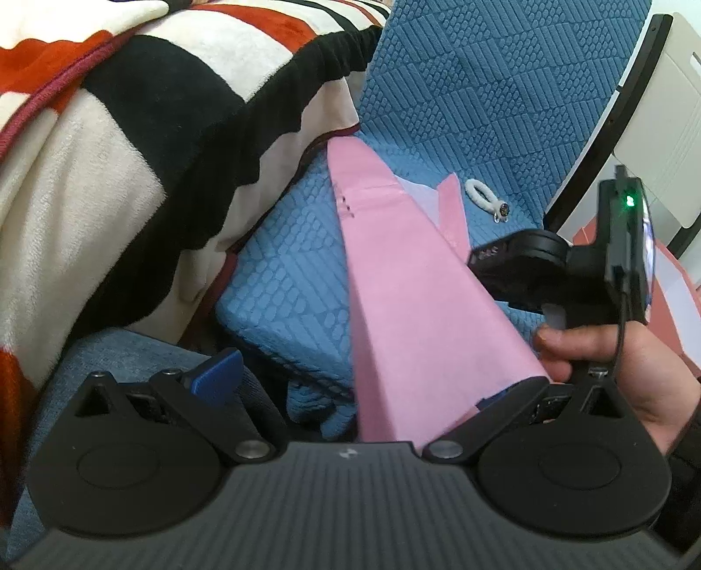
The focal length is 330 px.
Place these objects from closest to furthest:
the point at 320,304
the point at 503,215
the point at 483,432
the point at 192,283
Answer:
1. the point at 483,432
2. the point at 192,283
3. the point at 320,304
4. the point at 503,215

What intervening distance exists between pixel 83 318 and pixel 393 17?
52.6cm

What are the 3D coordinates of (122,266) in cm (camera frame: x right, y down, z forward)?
(-12.9, -0.7, 15.6)

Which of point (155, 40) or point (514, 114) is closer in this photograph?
point (155, 40)

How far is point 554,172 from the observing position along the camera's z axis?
45.1cm

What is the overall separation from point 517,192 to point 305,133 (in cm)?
36.6

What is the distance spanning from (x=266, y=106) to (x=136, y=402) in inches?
10.05

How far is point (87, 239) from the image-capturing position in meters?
0.124

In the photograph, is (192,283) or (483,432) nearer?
(483,432)

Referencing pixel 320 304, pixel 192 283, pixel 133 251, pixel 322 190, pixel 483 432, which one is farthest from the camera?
pixel 322 190

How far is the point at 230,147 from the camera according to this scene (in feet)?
0.717

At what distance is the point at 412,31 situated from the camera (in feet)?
1.257

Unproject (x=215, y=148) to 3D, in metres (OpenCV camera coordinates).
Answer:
(-0.092, -0.090, 0.202)

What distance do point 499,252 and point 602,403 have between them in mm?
150

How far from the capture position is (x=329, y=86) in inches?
15.51

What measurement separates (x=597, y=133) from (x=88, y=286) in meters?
0.668

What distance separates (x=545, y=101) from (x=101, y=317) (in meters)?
0.587

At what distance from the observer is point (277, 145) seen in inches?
12.44

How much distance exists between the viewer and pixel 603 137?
39.1 centimetres

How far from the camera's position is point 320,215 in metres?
0.358

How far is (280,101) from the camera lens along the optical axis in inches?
10.91

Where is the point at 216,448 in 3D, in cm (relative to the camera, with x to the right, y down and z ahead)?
(-2.9, 3.7, 6.0)
